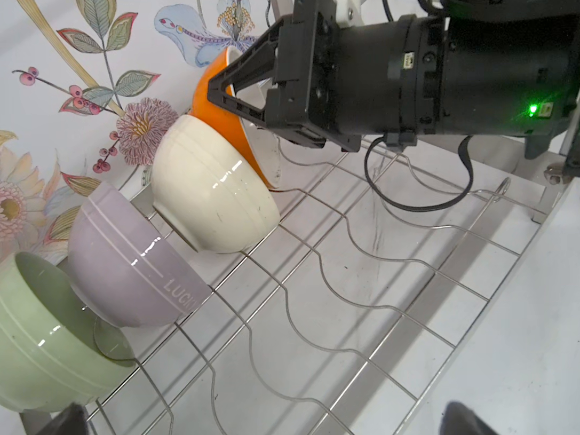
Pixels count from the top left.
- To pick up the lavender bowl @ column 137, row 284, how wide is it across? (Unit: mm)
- ~92 mm.
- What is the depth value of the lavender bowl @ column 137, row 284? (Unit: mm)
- ~229 mm.
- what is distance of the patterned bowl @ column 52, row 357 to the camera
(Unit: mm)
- ~209 mm.
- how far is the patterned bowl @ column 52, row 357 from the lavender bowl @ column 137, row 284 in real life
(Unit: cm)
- ~6 cm.
